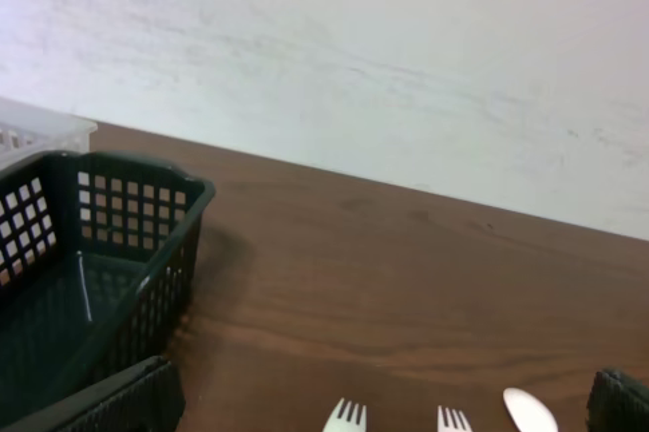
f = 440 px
Please estimate the fingertips' distance from the white basket seen at (8, 129). Roughly is fine. 43 cm.
The green basket seen at (80, 222) within 47 cm of the fingers' ends? Yes.
